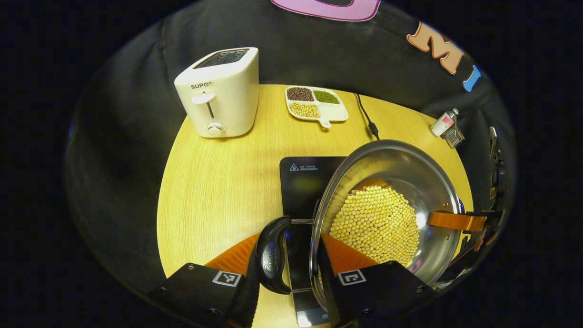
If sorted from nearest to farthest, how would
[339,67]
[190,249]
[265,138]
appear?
1. [190,249]
2. [265,138]
3. [339,67]

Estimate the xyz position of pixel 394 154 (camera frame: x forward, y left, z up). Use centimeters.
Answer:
(16.2, -13.2, 1.5)

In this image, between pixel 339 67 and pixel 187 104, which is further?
pixel 339 67

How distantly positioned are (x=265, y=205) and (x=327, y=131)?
21.9 cm

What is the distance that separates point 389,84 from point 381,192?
449mm

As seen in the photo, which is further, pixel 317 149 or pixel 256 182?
pixel 317 149

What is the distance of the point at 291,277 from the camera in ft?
0.468

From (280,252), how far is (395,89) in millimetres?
614

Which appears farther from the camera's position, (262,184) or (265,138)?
(265,138)

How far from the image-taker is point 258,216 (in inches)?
8.16

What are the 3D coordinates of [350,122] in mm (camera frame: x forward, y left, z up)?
(351, -148, 120)

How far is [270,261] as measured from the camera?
92 mm

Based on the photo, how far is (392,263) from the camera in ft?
0.189

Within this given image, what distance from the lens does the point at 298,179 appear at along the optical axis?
20.5cm

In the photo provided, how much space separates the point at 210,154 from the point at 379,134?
403 mm

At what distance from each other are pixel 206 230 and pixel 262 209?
0.317 ft

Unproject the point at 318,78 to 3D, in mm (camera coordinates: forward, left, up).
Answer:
(373, -79, 285)

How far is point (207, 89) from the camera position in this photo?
0.156 m

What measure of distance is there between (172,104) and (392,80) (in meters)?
0.690

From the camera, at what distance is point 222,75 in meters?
0.146

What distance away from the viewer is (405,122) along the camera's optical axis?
1.368 feet

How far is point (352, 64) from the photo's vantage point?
12.40 inches

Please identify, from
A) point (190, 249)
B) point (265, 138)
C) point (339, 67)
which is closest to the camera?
point (190, 249)
